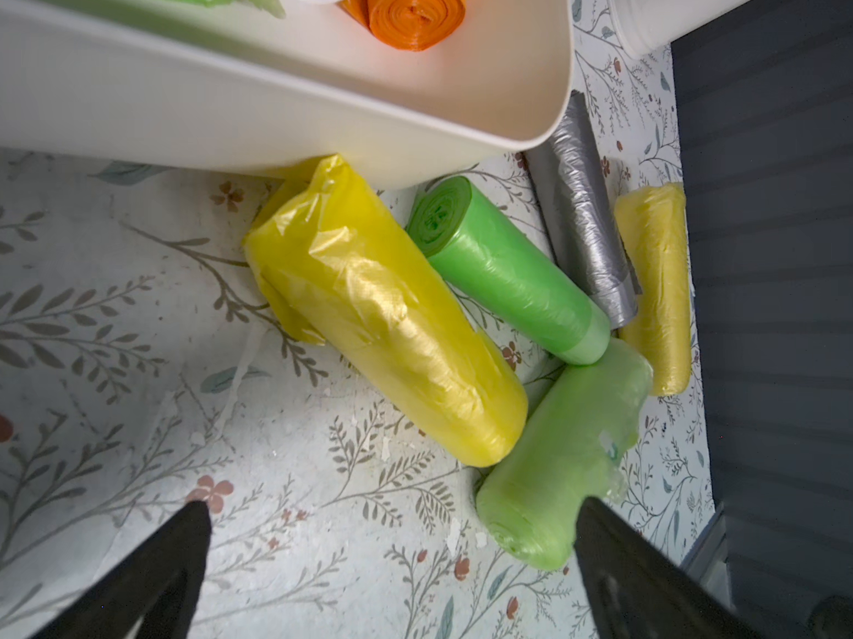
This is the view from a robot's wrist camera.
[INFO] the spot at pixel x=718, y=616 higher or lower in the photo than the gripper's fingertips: Lower.
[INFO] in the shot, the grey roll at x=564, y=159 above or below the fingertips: Above.
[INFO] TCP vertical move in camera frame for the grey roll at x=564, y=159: Up.
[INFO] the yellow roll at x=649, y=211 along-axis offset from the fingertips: 9.1 inches.
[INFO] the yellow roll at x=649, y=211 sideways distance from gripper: Right: 8.1 inches.
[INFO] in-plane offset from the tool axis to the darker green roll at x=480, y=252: Right: 1.6 inches and up: 1.3 inches.
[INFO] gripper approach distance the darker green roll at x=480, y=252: 3.8 inches.
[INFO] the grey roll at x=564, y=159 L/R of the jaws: Right.
